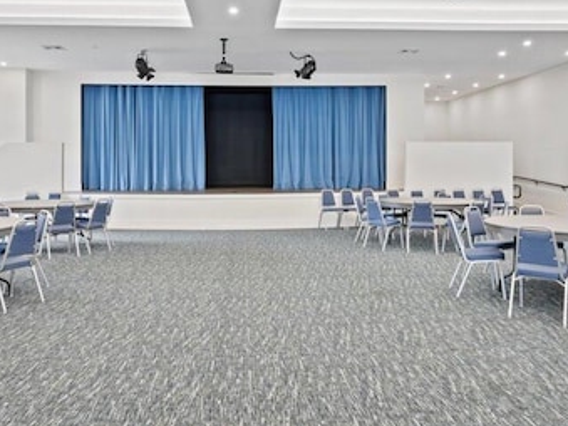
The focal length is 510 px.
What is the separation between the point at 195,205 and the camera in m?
12.9

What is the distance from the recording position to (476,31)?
925 cm

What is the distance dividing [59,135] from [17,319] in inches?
393

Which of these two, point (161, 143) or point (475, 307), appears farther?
point (161, 143)

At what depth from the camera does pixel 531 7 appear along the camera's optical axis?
30.3 ft

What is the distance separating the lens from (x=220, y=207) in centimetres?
1282

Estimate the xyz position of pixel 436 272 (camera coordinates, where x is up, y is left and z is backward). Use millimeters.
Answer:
(-792, -2098, -7243)

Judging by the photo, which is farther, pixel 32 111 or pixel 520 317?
pixel 32 111

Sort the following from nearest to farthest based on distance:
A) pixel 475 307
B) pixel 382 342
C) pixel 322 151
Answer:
pixel 382 342, pixel 475 307, pixel 322 151

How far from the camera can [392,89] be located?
14949 mm

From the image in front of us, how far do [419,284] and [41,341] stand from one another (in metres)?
4.34

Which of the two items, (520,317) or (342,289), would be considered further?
(342,289)

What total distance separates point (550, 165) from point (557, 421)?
1226 centimetres

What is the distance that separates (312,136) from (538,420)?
1257cm

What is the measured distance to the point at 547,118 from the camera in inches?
544

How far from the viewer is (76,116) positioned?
13.8 metres

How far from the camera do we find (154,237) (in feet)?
35.8

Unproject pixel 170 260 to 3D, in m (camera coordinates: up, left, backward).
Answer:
(-0.73, 1.82, -8.11)

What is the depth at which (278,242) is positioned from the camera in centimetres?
1016

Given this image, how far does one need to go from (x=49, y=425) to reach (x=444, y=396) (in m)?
2.44

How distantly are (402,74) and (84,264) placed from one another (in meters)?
10.3

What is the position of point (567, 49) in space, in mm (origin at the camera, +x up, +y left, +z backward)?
(3583, -6141, -10998)

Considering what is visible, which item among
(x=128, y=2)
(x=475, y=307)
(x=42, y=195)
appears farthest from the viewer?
(x=42, y=195)
